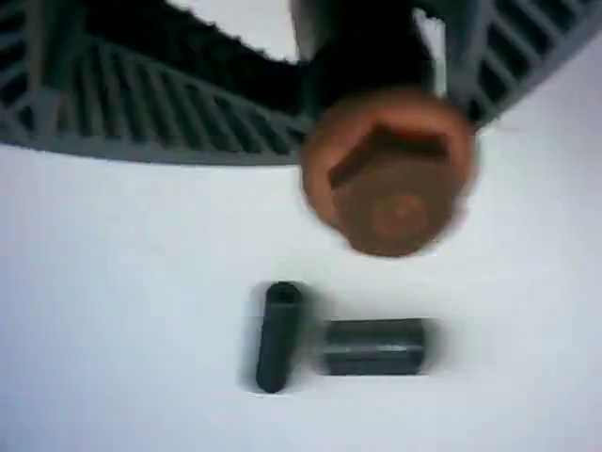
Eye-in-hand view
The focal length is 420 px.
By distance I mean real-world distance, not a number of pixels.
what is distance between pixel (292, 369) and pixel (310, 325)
The distance is about 29 mm.
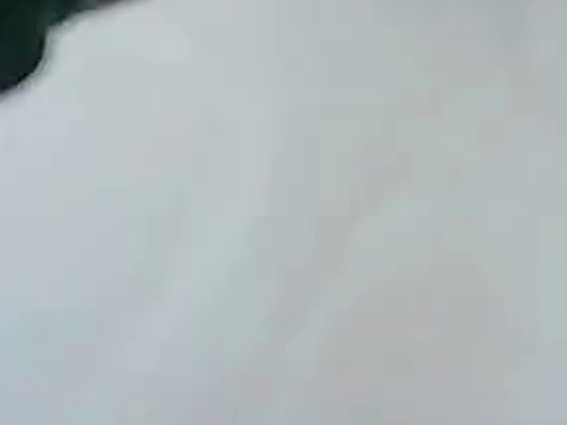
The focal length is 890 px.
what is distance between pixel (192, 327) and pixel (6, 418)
The distance is about 59 mm.
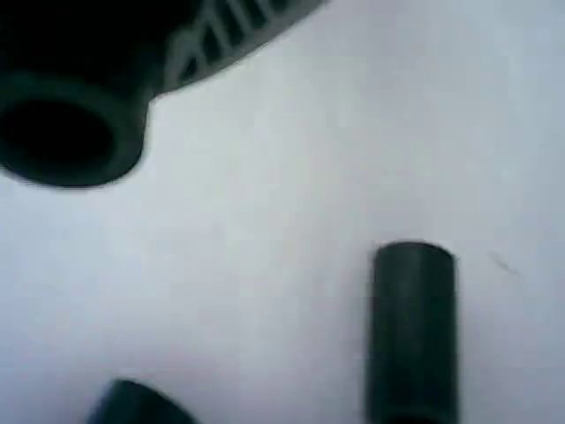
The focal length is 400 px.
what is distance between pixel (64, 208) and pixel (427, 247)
The distance is about 192 mm.
